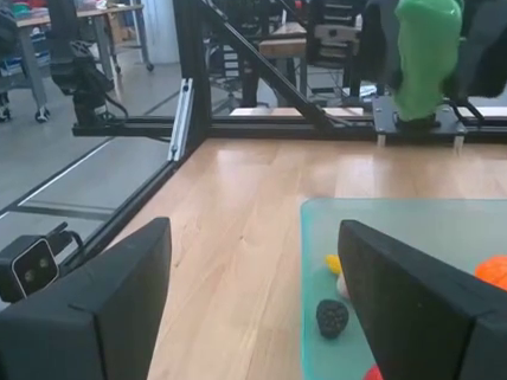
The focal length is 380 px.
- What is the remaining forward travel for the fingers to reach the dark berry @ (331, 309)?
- 13.4 centimetres.
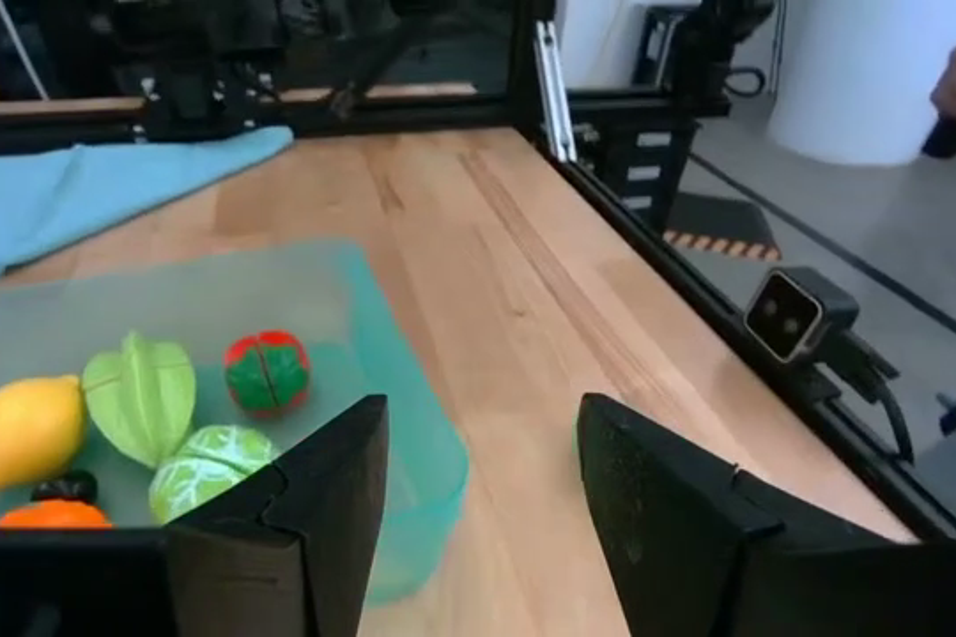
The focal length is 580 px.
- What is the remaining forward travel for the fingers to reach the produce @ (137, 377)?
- 14.6 centimetres.
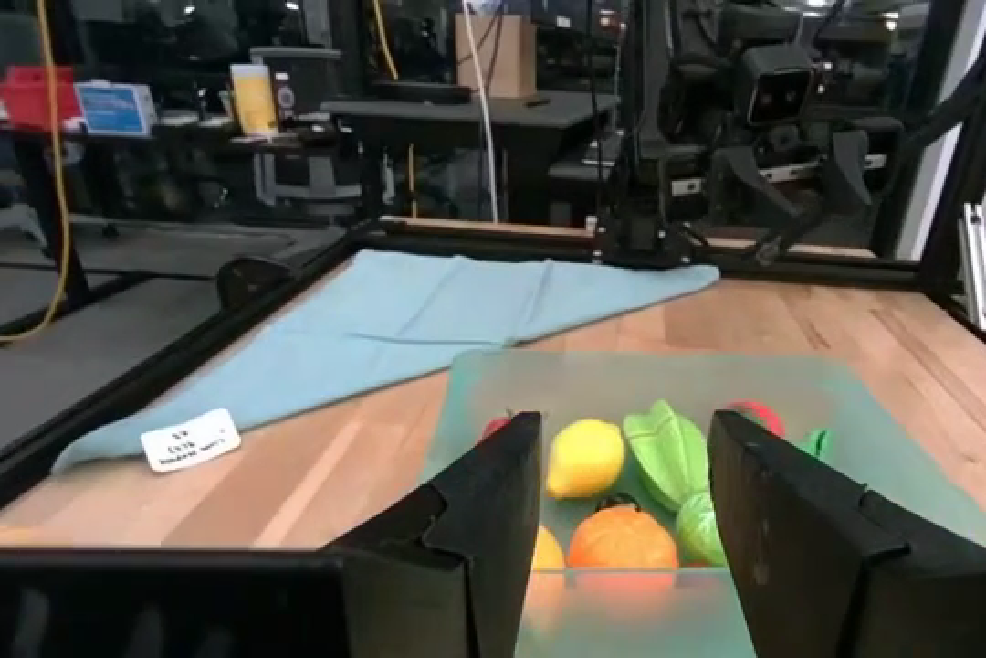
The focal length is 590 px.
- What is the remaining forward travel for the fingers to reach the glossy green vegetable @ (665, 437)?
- 21.3 centimetres.
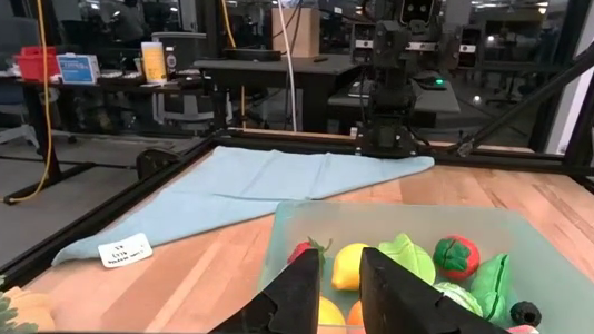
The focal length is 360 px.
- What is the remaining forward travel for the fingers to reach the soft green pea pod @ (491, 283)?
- 18.0 centimetres.
